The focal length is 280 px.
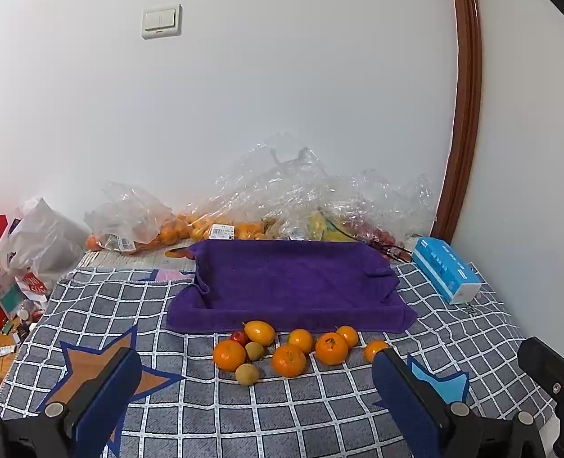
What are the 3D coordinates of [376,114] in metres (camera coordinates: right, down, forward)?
(0.239, -0.292, 0.630)

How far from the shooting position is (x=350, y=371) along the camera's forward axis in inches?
12.65

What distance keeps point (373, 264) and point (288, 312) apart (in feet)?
0.764

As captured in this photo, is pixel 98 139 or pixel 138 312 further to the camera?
pixel 98 139

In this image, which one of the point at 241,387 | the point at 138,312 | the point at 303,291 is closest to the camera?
the point at 241,387

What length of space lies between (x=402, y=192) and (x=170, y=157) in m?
0.588

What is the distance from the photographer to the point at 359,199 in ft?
1.807

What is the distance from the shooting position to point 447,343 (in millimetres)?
364

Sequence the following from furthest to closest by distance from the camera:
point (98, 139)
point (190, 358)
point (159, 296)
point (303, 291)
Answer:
point (98, 139), point (303, 291), point (159, 296), point (190, 358)

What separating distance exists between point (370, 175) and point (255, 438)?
0.483 meters

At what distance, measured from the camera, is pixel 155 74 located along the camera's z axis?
1.651 ft

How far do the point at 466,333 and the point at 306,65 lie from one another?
0.631 meters

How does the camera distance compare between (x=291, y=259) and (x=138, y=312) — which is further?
(x=291, y=259)

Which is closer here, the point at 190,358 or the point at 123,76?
the point at 190,358

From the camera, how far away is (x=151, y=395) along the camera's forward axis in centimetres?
25.1

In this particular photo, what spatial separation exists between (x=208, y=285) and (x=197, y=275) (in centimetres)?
3.2

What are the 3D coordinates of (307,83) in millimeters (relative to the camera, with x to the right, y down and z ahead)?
(64, -338, 575)

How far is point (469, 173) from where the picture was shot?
0.671 metres

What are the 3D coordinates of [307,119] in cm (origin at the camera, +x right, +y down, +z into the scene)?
(6.2, -25.7, 61.3)

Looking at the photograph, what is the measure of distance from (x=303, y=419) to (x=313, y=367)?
8.3 cm

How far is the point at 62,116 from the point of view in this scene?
1.570 feet

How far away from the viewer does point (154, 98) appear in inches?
20.70

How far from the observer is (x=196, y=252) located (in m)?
0.487
